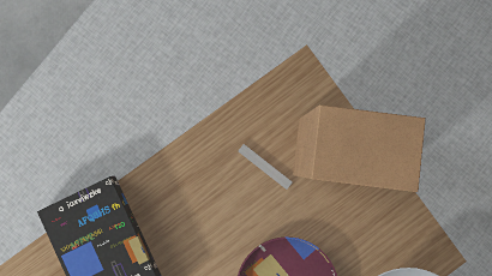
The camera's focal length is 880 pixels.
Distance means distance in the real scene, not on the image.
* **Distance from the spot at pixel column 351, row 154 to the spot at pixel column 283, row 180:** 24.5cm
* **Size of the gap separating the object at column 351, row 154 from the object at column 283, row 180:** 0.7cm
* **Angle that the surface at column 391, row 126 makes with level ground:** 0 degrees
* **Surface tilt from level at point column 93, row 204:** 0 degrees
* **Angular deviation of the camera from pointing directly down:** 2 degrees
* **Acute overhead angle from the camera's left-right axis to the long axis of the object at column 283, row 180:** 38 degrees
